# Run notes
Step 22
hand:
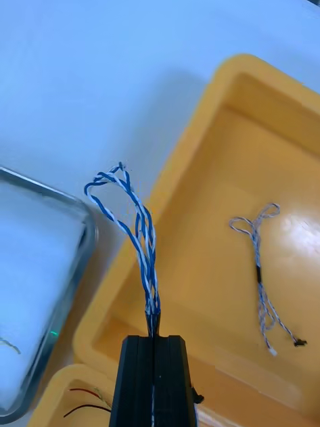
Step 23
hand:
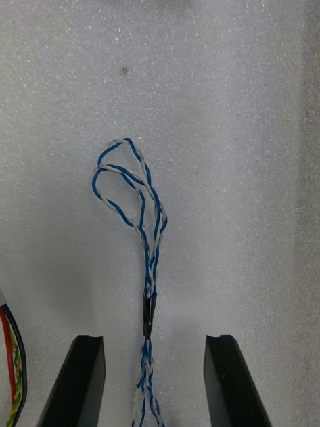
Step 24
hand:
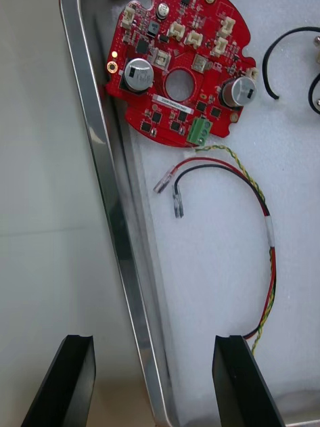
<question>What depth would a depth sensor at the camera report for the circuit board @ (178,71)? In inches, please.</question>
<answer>6.4</answer>
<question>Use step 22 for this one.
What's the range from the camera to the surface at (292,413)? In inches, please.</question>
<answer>12.1</answer>
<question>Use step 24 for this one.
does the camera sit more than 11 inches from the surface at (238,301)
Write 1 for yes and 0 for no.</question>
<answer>0</answer>
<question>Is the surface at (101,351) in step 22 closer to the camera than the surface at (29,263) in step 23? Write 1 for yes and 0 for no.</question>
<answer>0</answer>
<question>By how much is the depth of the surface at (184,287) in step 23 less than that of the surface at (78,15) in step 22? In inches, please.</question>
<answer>6.2</answer>
